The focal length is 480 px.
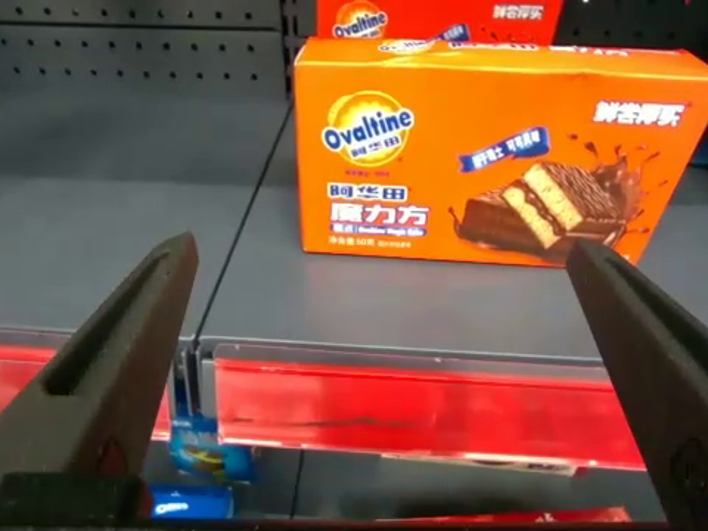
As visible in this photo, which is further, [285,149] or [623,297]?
[285,149]

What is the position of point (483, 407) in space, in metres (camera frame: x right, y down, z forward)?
(0.059, 0.065, 0.222)

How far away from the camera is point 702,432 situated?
74 mm

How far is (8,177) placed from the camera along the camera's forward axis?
0.328 m

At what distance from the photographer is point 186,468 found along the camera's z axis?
56.8 cm

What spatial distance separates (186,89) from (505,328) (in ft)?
1.241

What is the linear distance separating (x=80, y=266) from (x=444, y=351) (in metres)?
0.198

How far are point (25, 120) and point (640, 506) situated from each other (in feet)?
2.545

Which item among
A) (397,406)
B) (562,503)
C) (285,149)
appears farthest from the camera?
(562,503)

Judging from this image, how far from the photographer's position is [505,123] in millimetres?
230

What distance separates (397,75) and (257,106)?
248mm

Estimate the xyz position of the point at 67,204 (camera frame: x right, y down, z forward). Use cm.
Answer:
(-18.3, -3.9, 30.6)

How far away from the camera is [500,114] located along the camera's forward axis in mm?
228

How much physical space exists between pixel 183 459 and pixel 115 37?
45.5cm

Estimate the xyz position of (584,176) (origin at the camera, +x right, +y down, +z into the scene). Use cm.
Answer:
(11.5, -4.4, 24.0)

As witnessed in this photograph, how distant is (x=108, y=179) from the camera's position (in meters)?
0.331

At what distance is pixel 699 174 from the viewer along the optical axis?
1.188ft

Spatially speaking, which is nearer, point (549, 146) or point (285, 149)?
point (549, 146)

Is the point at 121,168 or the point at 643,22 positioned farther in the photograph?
the point at 643,22

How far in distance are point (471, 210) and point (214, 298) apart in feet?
0.461

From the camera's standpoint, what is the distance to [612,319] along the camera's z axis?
0.331ft

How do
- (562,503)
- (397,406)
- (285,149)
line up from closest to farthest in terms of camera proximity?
1. (397,406)
2. (285,149)
3. (562,503)

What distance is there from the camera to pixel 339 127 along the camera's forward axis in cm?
23.7
